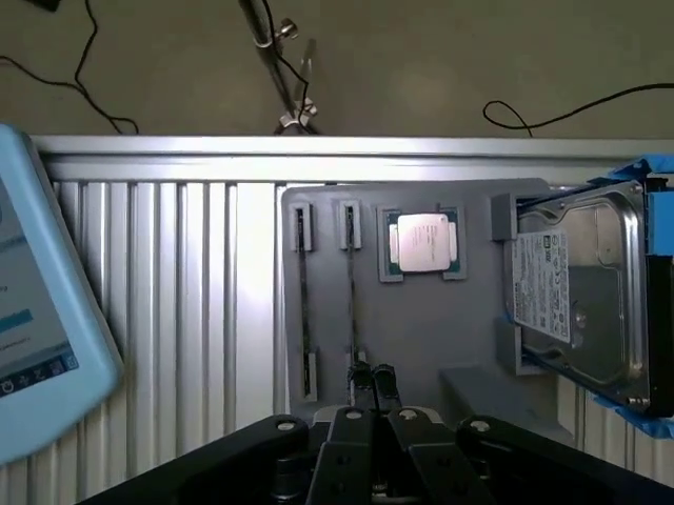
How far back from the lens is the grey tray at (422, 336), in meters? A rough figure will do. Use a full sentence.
The camera sees the grey tray at (422, 336) at a depth of 0.32 meters.
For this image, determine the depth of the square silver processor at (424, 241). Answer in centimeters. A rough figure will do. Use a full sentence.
The square silver processor at (424, 241) sits 30 centimeters from the camera.
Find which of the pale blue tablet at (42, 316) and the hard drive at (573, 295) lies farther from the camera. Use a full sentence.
Of the two, the pale blue tablet at (42, 316) and the hard drive at (573, 295), the farther is the pale blue tablet.
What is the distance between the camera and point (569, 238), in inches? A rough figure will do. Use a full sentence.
Measured from the camera, point (569, 238) is 9 inches away.
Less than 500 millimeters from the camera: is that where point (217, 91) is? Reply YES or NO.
NO
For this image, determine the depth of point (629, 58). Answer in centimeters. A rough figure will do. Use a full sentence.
The camera is separated from point (629, 58) by 120 centimeters.
